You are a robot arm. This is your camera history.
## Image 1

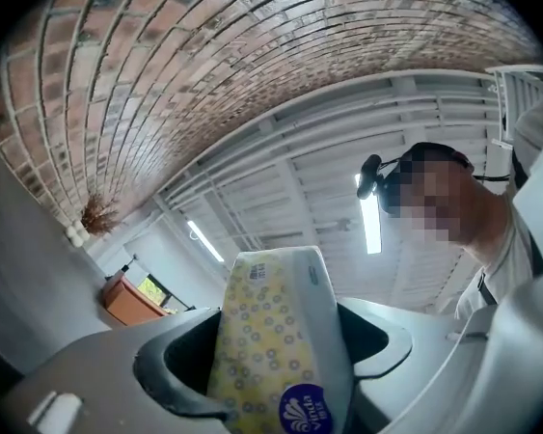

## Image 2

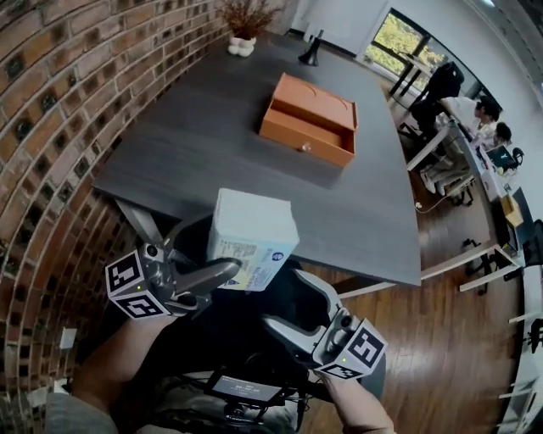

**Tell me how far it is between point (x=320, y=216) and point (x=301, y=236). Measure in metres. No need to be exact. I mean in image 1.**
0.5 m.

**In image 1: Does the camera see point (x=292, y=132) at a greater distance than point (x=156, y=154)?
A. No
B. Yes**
B. Yes

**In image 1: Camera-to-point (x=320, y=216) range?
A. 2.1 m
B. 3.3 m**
A. 2.1 m

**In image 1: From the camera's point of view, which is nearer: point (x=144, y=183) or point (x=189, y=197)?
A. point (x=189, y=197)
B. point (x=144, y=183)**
B. point (x=144, y=183)

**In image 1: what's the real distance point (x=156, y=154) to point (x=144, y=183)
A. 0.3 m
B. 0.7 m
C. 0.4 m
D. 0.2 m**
B. 0.7 m

